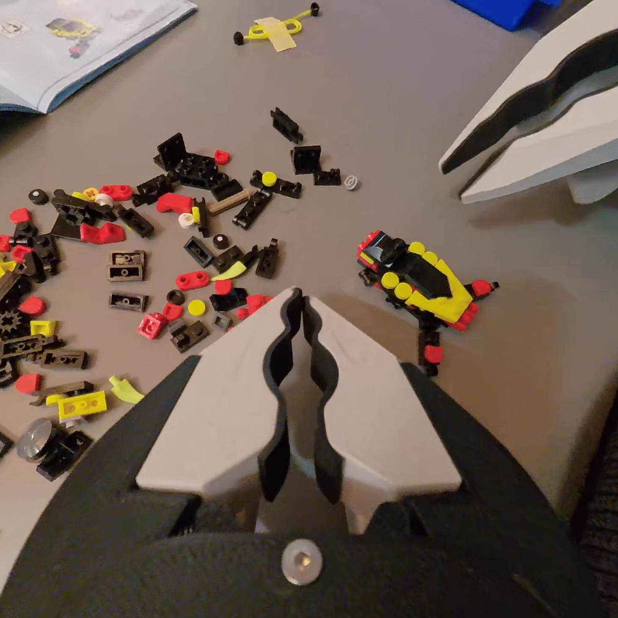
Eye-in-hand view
**What's the distance to the open instruction booklet @ [46, 31] from the camera position, in cm?**
22.3 centimeters

**Could you check which is nearer to the camera, the spot at pixel [589, 454] or the grey table @ [386, 106]?**
the spot at pixel [589, 454]

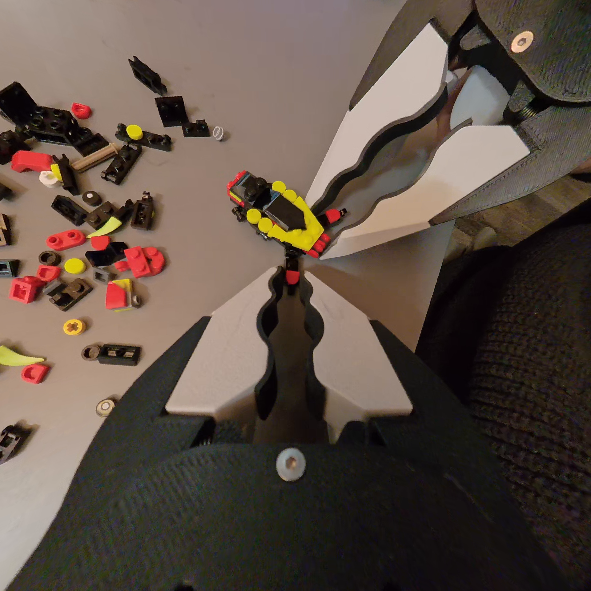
**What's the distance to the spot at pixel [131, 33] from the camera position, in cm?**
16.5 centimeters

**Could you check which is nearer to the camera, the grey tabletop @ [223, 64] or the thin black-and-red limb @ [291, 277]?**
the thin black-and-red limb

